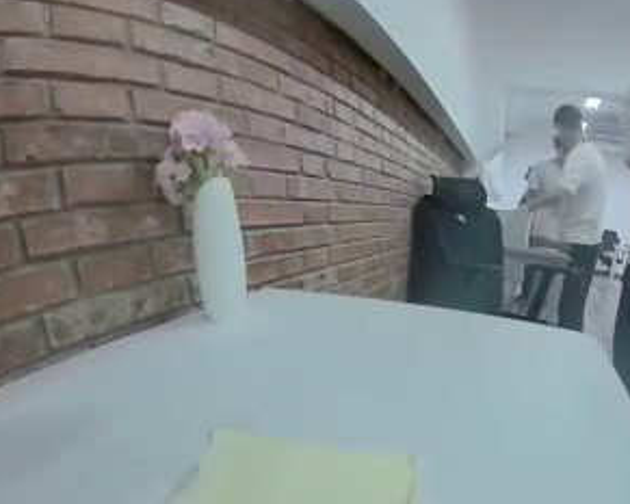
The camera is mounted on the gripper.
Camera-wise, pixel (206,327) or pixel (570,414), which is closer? Pixel (570,414)
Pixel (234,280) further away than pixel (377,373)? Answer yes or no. Yes
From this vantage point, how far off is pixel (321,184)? Roughly 0.882 metres
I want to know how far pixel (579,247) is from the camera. Roughly 1.998 metres
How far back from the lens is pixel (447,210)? Roughly 1.600 metres
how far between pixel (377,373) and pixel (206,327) Roughly 0.262 metres
